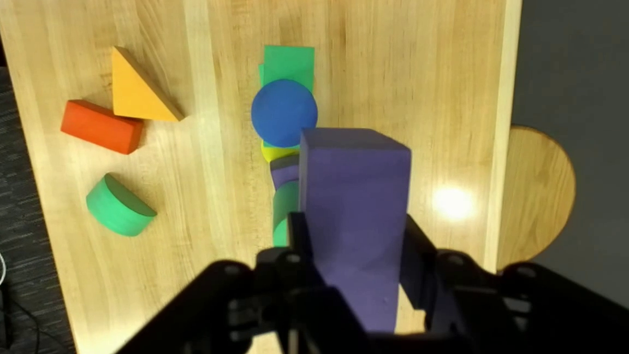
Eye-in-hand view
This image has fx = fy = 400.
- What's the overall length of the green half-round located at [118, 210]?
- 3.0 inches
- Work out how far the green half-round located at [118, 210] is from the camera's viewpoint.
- 18.5 inches
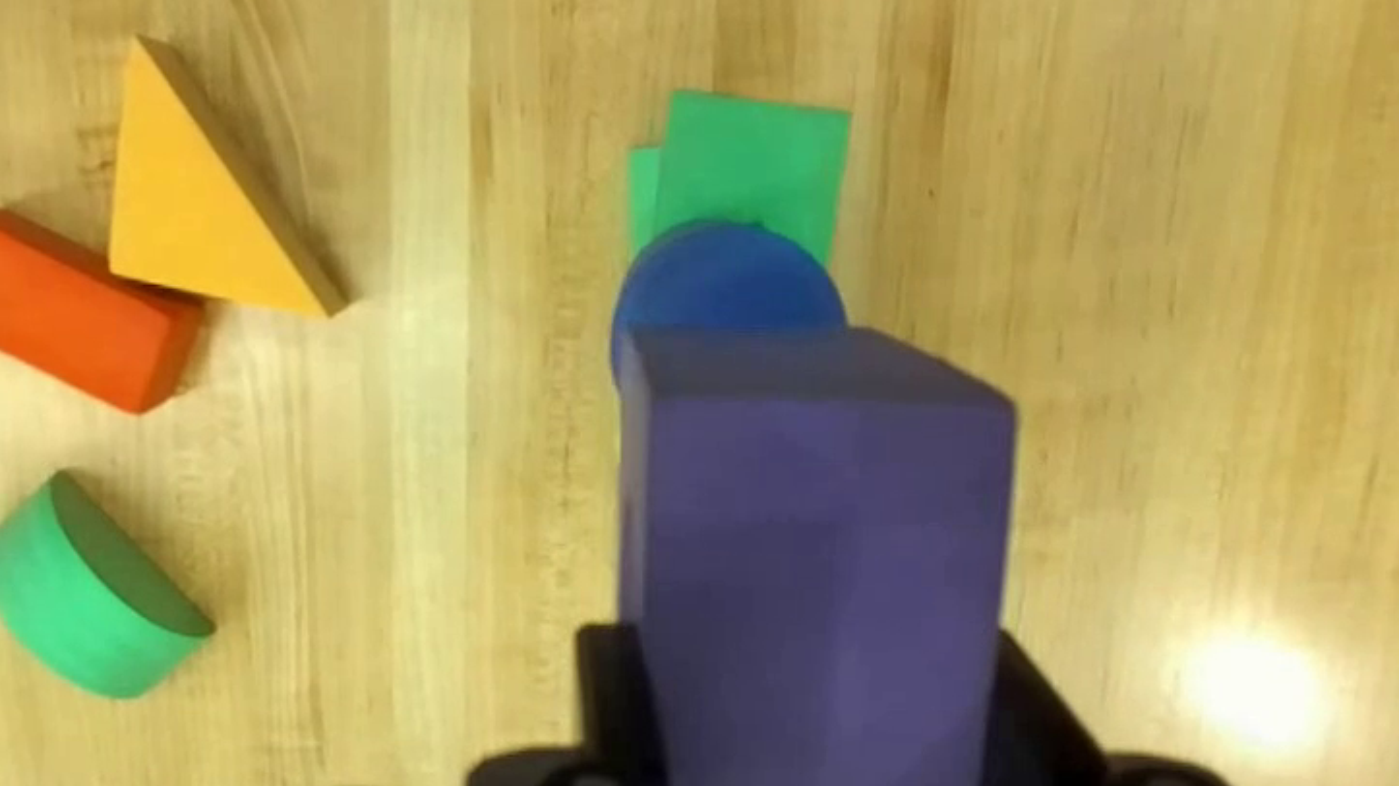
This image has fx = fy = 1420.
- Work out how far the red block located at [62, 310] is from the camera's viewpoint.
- 17.8 inches
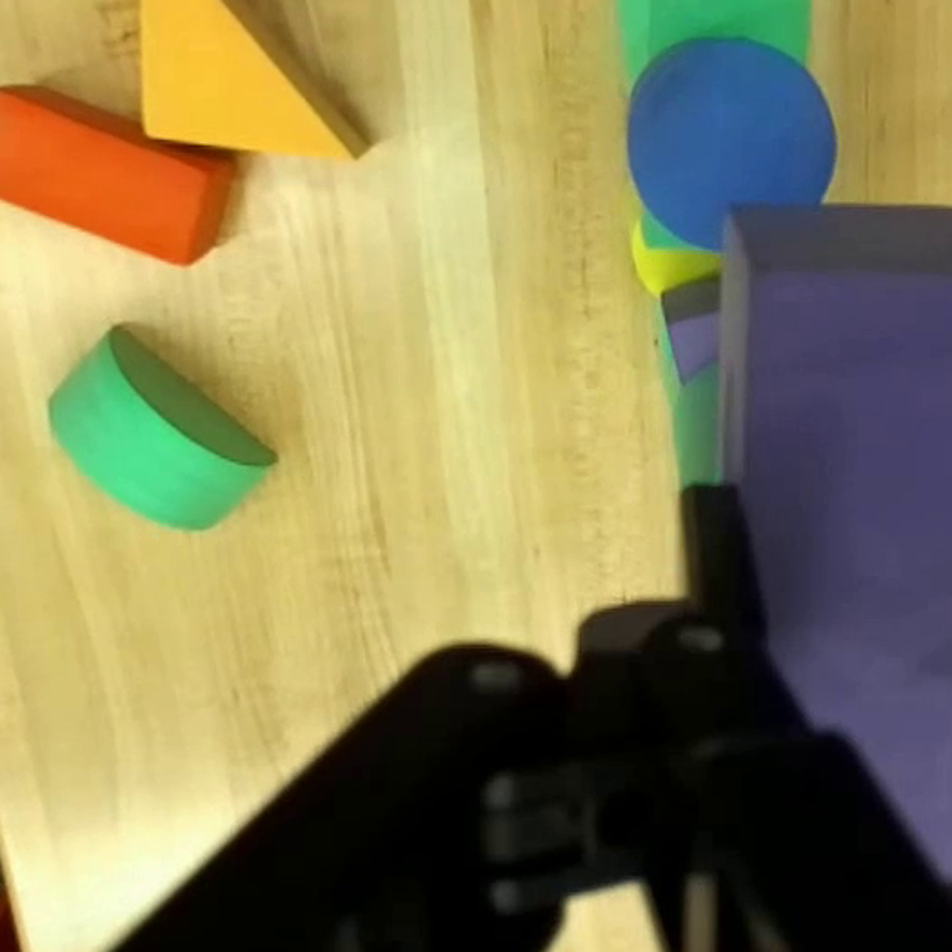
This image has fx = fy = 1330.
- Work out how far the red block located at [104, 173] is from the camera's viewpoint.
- 18.0 inches
